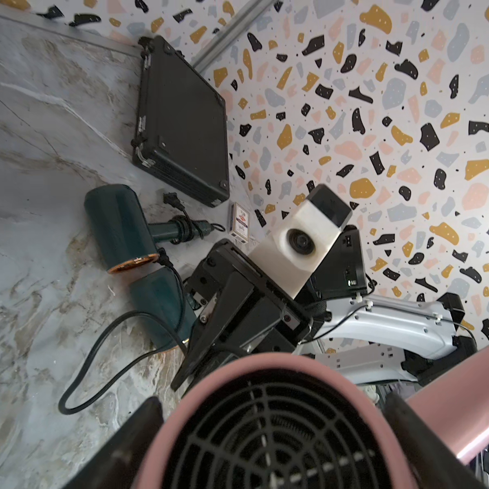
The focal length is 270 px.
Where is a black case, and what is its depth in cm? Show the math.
Pixel: (178, 143)
Opposite edges: (176, 51), (181, 191)
Apparent size = sqrt((181 - 176)^2 + (191 - 51)^2) = 140 px
Real size: about 29.2 cm
Depth = focal length * real size / apparent size = 270 * 29.2 / 140 = 56.3 cm
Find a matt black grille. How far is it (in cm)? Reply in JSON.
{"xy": [276, 432], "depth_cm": 7.3}
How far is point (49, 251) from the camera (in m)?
0.363
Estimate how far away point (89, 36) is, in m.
0.497
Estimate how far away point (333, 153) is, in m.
0.734
